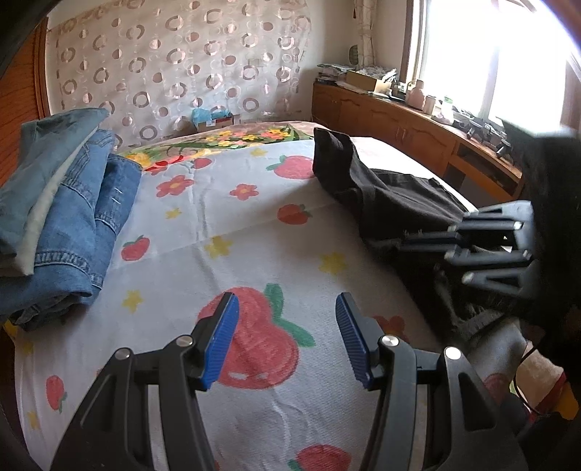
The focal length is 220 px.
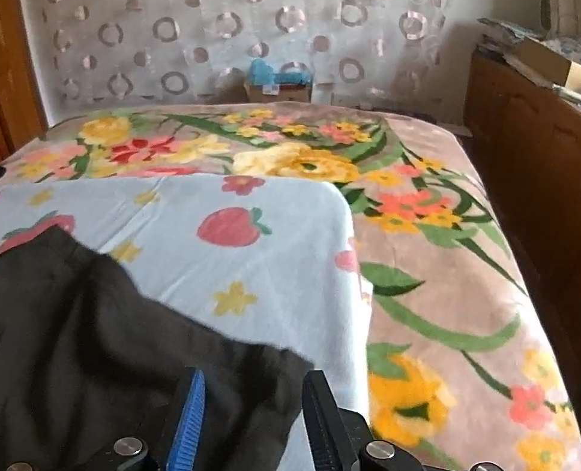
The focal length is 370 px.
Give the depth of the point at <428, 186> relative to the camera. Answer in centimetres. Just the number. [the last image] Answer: 86.0
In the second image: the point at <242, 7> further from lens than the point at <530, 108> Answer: yes
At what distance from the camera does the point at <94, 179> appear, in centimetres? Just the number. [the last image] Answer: 32.4
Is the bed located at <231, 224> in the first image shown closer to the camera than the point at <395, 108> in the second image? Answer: yes
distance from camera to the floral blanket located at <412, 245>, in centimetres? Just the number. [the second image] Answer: 66.7
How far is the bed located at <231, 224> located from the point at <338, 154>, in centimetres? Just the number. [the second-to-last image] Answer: 13.3
